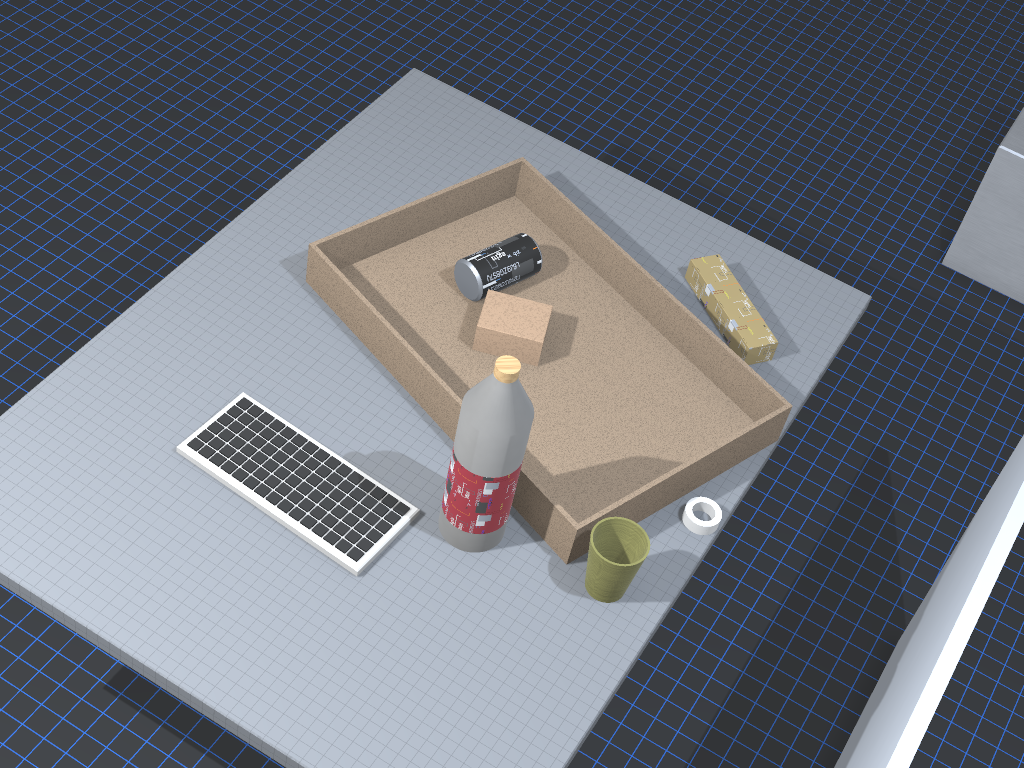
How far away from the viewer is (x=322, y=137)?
367.5cm

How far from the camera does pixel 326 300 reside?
2305 mm

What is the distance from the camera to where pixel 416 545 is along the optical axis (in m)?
2.046

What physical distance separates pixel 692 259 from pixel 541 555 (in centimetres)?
60.4

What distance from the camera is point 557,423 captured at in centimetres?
221.9

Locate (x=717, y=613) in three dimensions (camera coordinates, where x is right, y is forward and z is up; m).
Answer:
(0.380, 2.945, -0.424)

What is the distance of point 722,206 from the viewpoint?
3.733 meters

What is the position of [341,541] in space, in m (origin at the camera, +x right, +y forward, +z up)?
(-0.215, 2.010, -0.199)

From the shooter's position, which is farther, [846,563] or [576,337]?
[846,563]

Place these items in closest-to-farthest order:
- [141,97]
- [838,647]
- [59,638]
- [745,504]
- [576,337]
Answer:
1. [576,337]
2. [59,638]
3. [838,647]
4. [745,504]
5. [141,97]

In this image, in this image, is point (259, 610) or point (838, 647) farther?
point (838, 647)

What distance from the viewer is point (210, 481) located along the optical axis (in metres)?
2.063

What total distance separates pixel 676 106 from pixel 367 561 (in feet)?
7.363

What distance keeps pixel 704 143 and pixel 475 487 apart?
6.948 feet

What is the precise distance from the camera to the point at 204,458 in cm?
206.8

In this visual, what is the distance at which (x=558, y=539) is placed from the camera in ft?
6.736

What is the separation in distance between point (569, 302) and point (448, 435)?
33.3 cm
